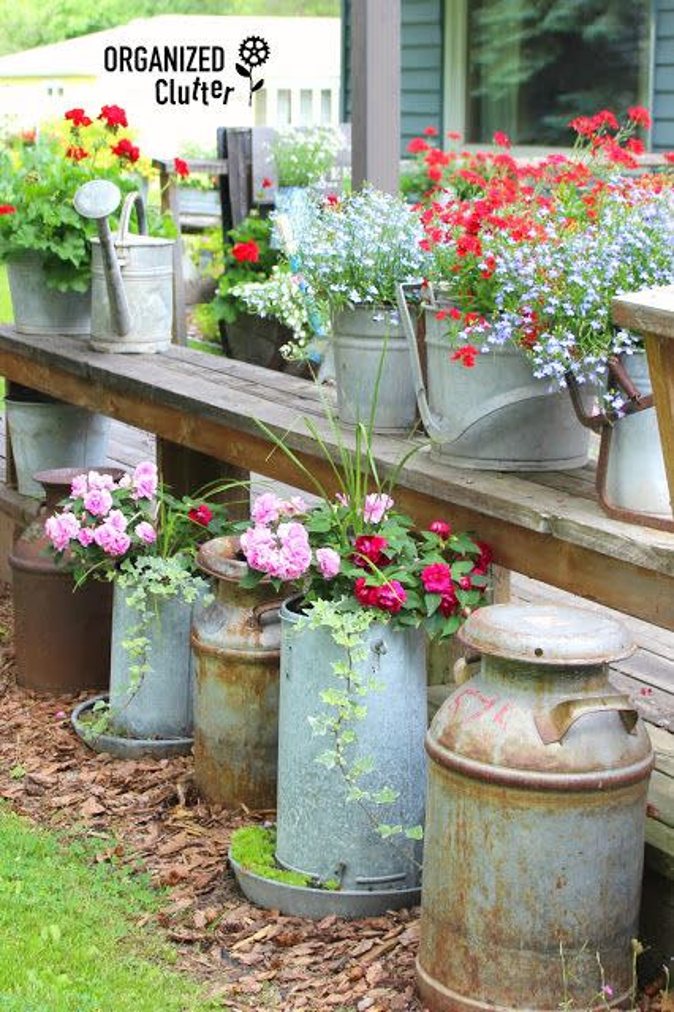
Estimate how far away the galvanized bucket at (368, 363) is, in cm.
673.4
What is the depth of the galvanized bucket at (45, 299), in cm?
975.1
